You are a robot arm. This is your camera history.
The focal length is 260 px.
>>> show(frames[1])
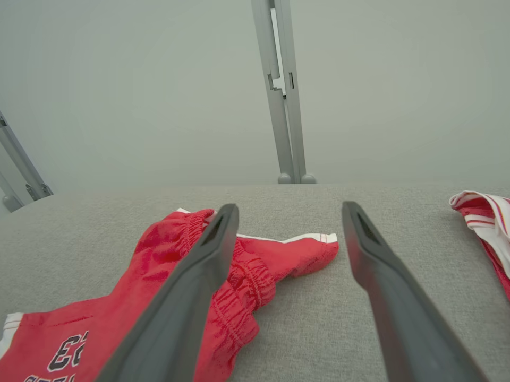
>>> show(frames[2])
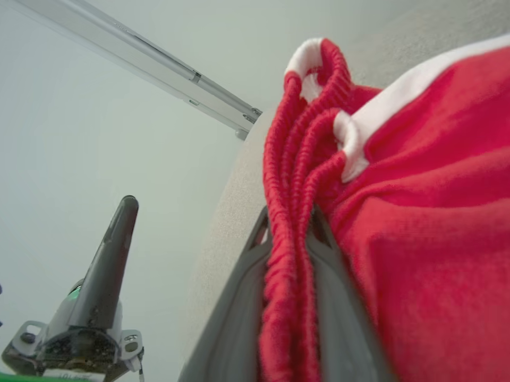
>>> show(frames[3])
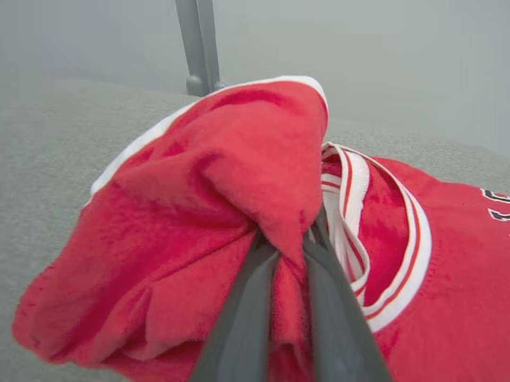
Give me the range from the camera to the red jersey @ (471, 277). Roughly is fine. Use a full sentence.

The depth at the red jersey @ (471, 277) is 144 mm.

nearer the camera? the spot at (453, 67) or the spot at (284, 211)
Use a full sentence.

Depth-wise, of the spot at (453, 67) and the spot at (284, 211), the nearer is the spot at (284, 211).

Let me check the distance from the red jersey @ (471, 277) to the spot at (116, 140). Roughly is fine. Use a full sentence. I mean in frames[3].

The 3D distance between the red jersey @ (471, 277) and the spot at (116, 140) comes to 302 mm.

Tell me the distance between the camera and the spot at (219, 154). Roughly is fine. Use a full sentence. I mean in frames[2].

The estimated depth of the spot at (219, 154) from the camera is 1161 mm.

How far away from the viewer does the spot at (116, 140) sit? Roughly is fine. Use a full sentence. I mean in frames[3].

The spot at (116, 140) has a depth from the camera of 259 mm.

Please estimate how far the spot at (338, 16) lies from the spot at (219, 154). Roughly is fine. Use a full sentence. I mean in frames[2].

The Euclidean distance from the spot at (338, 16) to the spot at (219, 154) measures 721 mm.

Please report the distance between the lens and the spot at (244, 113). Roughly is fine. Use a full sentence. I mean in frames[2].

Seen from the camera, the spot at (244, 113) lies at a depth of 1190 mm.

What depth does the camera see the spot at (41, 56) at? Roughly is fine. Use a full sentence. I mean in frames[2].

The spot at (41, 56) sits 930 mm from the camera.

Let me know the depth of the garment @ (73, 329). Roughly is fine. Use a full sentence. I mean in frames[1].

Seen from the camera, the garment @ (73, 329) lies at a depth of 240 mm.

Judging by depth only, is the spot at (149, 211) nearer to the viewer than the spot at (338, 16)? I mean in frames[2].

no

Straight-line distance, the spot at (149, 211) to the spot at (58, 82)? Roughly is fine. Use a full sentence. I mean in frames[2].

Measured point to point, the spot at (149, 211) and the spot at (58, 82) are 545 mm apart.

